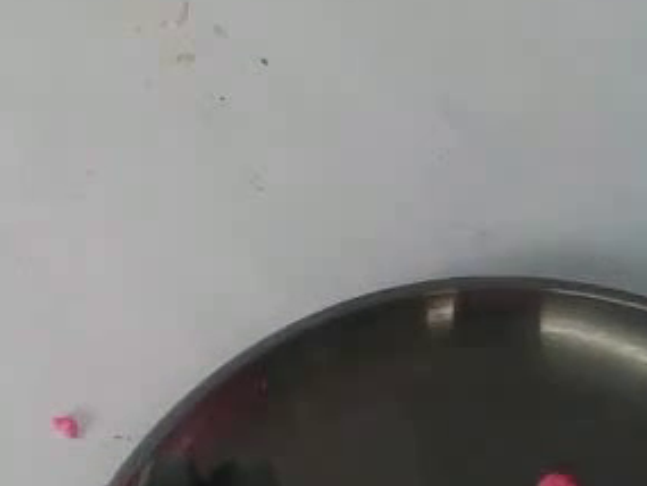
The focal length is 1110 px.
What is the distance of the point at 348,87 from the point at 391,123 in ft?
0.063

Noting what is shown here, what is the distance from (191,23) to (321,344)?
0.126 metres

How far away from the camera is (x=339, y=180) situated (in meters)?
0.360

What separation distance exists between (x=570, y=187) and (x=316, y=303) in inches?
3.55

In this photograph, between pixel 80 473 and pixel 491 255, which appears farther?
pixel 491 255

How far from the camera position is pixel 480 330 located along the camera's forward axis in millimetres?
332

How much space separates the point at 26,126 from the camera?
359 mm

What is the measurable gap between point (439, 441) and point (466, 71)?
0.416 ft

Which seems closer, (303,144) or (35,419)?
(35,419)

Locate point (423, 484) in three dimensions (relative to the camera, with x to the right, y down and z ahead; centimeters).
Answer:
(2.8, 6.8, 32.0)

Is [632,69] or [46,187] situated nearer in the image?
[46,187]

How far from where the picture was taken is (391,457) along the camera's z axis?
0.322 metres

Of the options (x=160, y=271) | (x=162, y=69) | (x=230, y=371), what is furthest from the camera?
(x=162, y=69)

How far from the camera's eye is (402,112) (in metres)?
0.372

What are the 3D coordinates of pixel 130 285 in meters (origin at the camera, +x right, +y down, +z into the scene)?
(-0.059, 0.013, 0.340)

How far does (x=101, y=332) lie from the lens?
1.092ft

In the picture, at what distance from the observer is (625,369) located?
33.3cm

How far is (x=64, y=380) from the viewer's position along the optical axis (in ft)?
1.070

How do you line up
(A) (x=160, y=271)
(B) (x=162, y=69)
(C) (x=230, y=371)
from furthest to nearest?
1. (B) (x=162, y=69)
2. (A) (x=160, y=271)
3. (C) (x=230, y=371)

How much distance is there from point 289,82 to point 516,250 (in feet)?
0.300

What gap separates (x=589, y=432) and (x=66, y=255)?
16.2cm

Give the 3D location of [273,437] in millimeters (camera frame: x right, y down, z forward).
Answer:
(-14, 55, 319)

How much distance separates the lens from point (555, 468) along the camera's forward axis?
0.323 m
